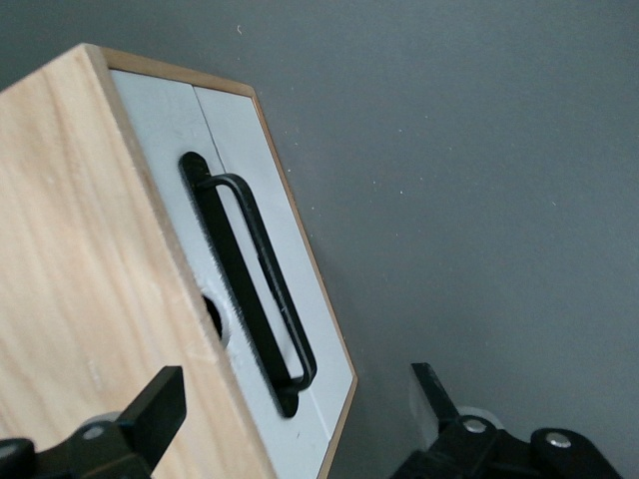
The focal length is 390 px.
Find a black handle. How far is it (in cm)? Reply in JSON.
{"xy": [203, 185], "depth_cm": 25.9}
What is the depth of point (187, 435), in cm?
25.6
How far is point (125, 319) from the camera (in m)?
0.245
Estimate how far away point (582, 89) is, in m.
0.323
